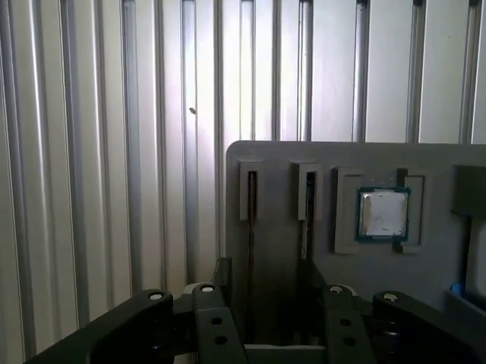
The square silver chip is roughly 3.2 cm across.
The depth of the square silver chip is 19.7 cm.
